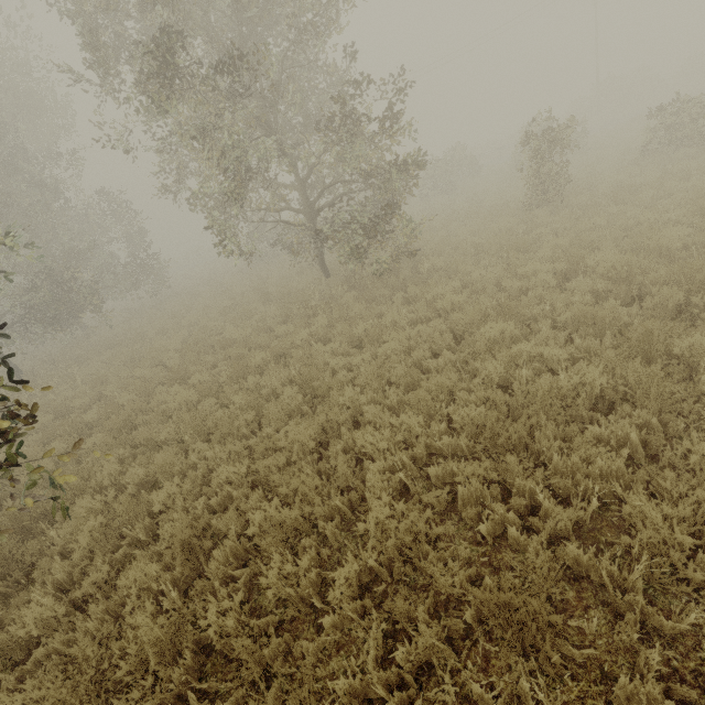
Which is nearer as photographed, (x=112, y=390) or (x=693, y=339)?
(x=693, y=339)

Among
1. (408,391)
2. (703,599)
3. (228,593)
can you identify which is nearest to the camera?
(703,599)

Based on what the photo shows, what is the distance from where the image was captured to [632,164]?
1359 cm

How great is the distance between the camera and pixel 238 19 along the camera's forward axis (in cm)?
1033

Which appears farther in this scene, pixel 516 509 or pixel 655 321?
pixel 655 321

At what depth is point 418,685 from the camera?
9.41 ft

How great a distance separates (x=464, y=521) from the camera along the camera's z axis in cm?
391

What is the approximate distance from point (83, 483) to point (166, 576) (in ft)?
11.0

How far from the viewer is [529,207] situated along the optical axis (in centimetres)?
1344

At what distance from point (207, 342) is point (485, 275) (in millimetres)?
9125

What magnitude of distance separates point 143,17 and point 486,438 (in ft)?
44.1

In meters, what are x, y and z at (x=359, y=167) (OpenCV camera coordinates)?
(0.21, -5.48, 10.47)

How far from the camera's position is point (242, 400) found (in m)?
6.97

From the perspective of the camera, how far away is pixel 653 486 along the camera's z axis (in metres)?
3.61

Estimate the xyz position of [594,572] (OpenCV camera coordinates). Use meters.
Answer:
(2.10, 1.91, 3.06)

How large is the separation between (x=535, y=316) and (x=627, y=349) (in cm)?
221

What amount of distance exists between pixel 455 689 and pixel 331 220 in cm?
1361

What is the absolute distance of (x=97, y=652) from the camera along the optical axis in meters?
3.59

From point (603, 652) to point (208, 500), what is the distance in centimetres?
493

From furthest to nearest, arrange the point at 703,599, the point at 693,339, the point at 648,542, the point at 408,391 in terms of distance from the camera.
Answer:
the point at 408,391 > the point at 693,339 > the point at 648,542 > the point at 703,599

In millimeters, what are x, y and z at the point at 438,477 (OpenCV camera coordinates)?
(1090, 1577, 4445)

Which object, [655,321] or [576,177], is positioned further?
[576,177]

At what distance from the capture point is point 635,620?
2641 millimetres
